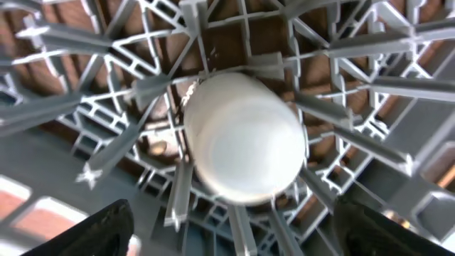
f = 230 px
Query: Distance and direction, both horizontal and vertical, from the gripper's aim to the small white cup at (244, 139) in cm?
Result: 1 cm right, then 2 cm up
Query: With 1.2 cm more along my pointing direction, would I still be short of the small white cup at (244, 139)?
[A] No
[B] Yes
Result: B
